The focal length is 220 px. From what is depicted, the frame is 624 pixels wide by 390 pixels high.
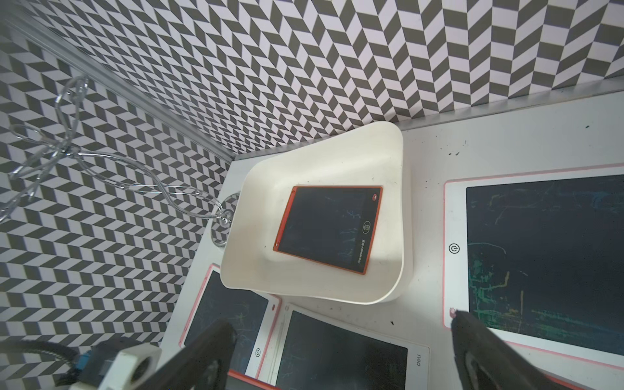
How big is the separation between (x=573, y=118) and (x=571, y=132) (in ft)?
0.075

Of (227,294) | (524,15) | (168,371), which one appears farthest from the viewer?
(227,294)

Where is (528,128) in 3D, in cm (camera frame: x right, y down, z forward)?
(29.3, -9.5, 30.7)

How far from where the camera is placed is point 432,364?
0.860 ft

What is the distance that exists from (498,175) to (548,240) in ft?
0.305

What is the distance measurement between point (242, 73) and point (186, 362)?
0.482 metres

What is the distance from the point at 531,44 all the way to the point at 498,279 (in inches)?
10.73

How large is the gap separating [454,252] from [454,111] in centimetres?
23.2

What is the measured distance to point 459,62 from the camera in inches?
12.24

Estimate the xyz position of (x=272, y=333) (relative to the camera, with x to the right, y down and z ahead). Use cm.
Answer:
(-8.7, 22.5, 39.6)

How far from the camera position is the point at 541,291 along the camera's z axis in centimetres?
23.6

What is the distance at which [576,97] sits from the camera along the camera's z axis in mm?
292

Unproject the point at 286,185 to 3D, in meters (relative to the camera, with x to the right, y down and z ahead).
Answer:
(-0.083, -0.034, 0.528)

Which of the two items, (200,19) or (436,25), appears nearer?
(436,25)

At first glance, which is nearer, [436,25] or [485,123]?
[436,25]

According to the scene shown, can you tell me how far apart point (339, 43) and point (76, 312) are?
32.16 inches

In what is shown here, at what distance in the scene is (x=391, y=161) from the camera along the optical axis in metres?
0.395

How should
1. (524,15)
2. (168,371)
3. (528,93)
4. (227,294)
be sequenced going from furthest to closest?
1. (227,294)
2. (528,93)
3. (524,15)
4. (168,371)

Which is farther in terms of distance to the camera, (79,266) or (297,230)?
(79,266)

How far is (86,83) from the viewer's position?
0.538 metres

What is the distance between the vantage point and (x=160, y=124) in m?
0.665

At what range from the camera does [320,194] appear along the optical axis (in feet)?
1.491

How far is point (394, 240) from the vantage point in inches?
13.33
